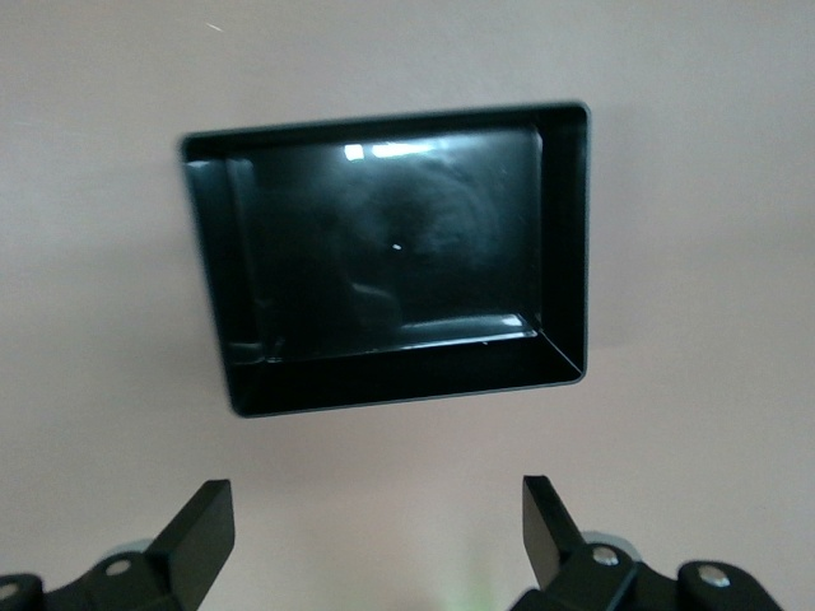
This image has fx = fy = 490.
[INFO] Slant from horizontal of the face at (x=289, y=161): 5 deg
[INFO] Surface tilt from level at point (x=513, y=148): 0 deg
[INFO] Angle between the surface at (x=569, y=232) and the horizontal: 84 deg
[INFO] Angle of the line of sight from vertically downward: 16 deg
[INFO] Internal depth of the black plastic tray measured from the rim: 3.5 inches
